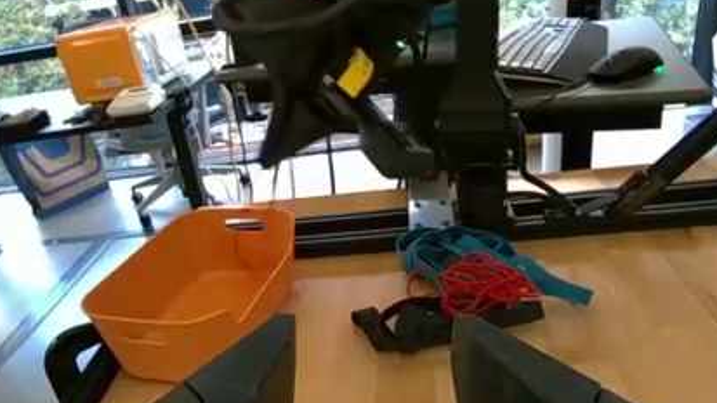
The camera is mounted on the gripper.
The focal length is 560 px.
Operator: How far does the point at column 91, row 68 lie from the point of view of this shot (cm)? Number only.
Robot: 193.5
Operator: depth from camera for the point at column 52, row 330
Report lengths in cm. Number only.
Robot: 214.1
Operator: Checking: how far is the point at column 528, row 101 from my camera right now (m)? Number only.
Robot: 0.839
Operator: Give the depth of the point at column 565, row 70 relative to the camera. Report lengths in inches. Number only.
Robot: 35.8
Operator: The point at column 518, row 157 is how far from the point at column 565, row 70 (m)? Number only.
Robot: 0.385
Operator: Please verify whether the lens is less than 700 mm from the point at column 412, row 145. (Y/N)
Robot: Y
